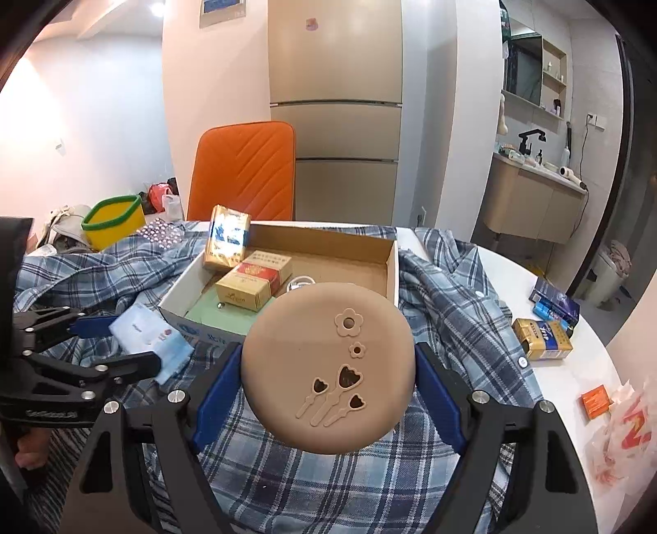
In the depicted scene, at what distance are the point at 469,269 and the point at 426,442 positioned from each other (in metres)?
0.242

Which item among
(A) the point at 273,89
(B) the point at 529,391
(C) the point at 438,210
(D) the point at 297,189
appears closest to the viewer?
(B) the point at 529,391

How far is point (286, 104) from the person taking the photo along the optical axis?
0.803 metres

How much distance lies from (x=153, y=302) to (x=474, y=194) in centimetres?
128.5

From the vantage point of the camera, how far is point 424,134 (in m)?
1.210

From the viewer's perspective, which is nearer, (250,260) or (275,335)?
(275,335)

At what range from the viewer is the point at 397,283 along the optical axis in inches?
9.93

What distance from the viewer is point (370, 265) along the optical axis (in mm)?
339

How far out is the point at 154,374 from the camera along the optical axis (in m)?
0.131

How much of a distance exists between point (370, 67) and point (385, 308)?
3.238ft

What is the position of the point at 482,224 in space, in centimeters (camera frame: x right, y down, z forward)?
(110.5, -38.0, 154.2)

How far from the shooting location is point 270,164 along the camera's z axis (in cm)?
56.5

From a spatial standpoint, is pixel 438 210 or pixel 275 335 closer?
pixel 275 335

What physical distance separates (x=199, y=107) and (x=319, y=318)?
1733mm

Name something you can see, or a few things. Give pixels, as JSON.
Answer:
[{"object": "white counter", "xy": [566, 369]}]

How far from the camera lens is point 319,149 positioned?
0.914m

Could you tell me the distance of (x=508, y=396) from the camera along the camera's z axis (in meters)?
0.160

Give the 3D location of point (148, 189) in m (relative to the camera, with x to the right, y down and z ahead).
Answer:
(-2.275, -1.103, 2.460)
